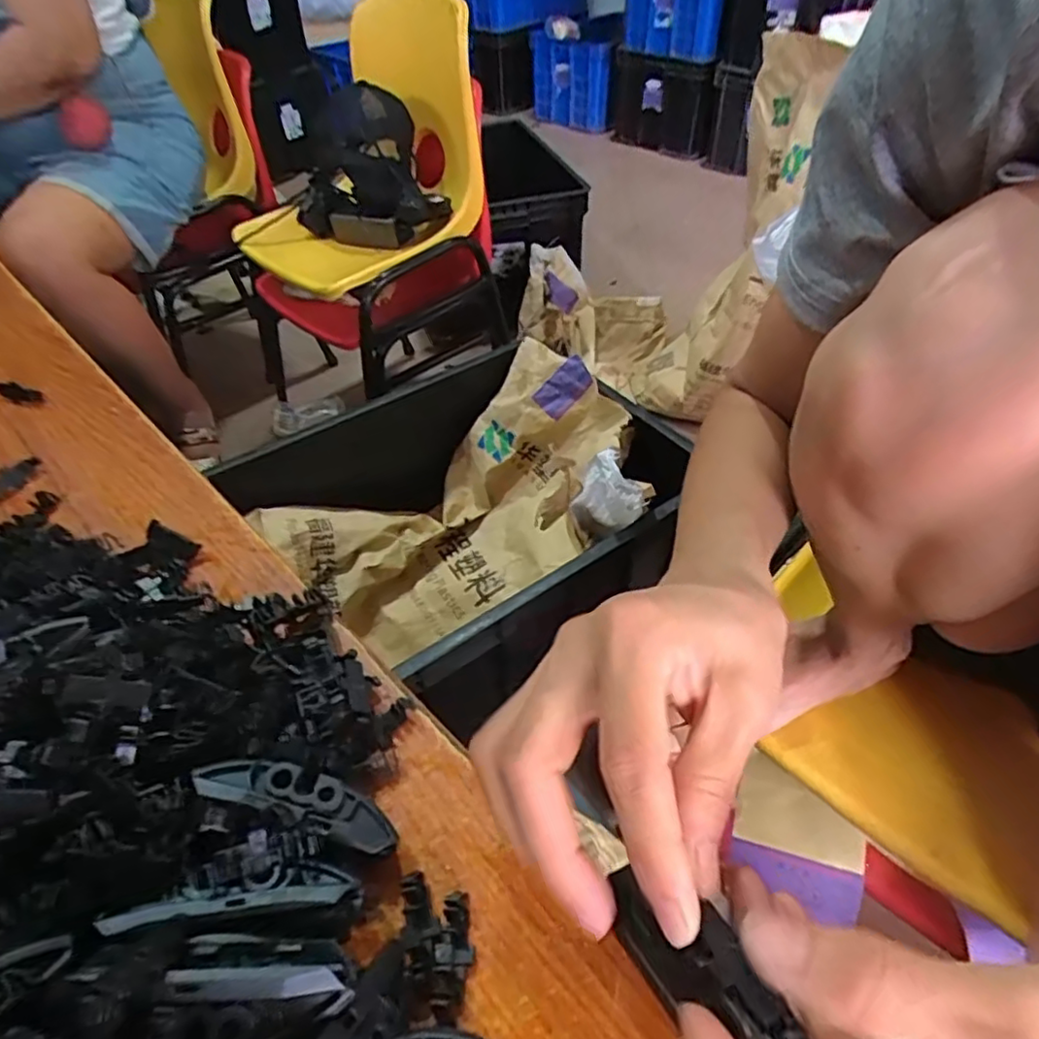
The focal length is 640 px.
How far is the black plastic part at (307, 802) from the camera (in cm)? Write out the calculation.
Edge pixels: (193, 772), (397, 844)
Actual size ~ 7.5 cm
Apparent size = sqrt((397 - 193)**2 + (844 - 772)**2) = 216 px
Distance = focal length * actual size / apparent size = 640 * 7.5 / 216 = 22.2 cm
